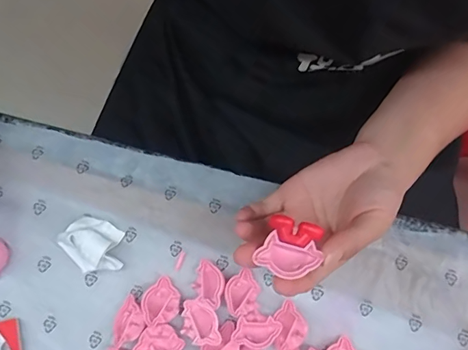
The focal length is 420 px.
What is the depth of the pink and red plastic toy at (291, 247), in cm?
23.8
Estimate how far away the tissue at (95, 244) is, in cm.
32.8
